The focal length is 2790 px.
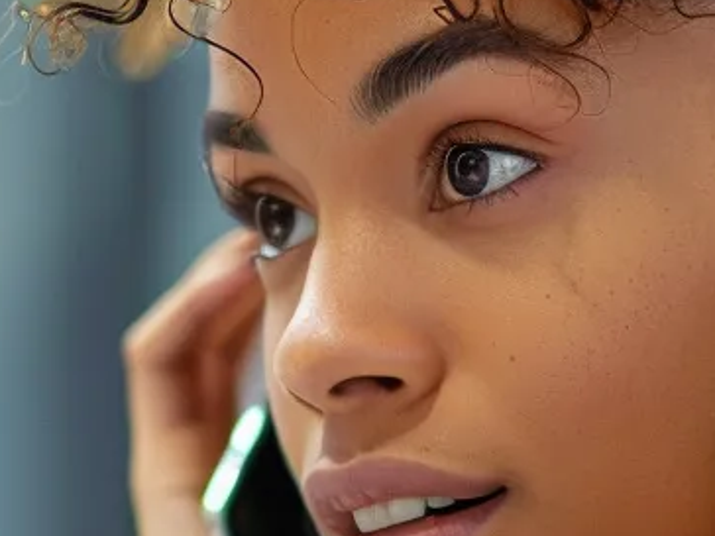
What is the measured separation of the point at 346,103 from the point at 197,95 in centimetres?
264

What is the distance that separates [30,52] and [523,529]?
11.5 inches

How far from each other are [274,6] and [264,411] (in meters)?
0.30

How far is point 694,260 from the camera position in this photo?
1.02 m

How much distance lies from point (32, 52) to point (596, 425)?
0.30m

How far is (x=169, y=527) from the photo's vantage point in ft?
4.51

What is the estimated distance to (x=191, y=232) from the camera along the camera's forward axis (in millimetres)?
3717

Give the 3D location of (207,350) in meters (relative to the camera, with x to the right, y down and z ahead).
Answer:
(-0.07, 0.04, 1.42)

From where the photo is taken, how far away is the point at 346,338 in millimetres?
1021

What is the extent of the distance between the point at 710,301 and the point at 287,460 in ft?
0.71

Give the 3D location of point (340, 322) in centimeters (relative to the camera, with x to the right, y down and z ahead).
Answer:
(-1, 2, 103)

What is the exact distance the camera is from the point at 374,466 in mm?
1038

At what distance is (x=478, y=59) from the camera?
1.01 metres

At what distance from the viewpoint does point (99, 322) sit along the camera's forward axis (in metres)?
3.81

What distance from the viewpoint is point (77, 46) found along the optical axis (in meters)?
1.13

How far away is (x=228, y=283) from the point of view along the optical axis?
1.40 metres

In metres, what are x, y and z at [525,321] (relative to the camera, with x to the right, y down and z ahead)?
(0.06, 0.02, 1.01)
